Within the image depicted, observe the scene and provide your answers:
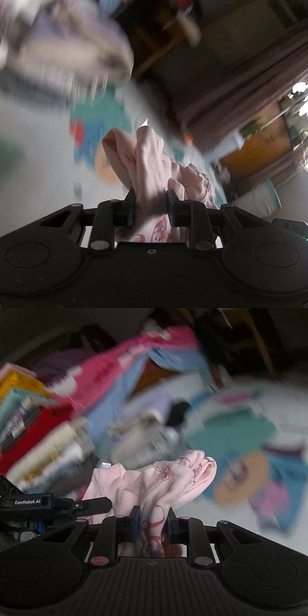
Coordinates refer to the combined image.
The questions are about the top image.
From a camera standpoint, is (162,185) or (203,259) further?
(162,185)

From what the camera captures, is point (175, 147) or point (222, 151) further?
point (222, 151)

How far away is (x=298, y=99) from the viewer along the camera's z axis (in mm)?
1322

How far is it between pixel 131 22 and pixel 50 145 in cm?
87.9

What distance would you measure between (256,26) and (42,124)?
1.609m

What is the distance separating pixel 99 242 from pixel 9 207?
0.634ft

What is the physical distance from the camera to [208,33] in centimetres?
109.2

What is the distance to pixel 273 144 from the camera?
1663 millimetres

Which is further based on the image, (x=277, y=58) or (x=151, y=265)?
(x=277, y=58)

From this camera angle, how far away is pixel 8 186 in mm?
171

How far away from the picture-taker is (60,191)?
0.810 ft

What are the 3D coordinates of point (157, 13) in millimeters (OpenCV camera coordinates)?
(20, -784, 747)

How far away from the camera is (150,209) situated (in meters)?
0.128

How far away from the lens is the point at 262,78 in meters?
0.800

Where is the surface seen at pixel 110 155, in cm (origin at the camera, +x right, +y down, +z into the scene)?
(-4.1, 0.1, 16.1)

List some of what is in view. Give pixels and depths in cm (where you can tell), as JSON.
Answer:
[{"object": "orange cabinet", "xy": [262, 147], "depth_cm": 169.2}, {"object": "draped curtain", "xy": [257, 78], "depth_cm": 83.2}, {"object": "pink garment", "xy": [148, 161]}]

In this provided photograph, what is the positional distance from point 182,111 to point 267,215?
1.274 metres

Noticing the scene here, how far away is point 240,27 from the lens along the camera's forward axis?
3.311 feet
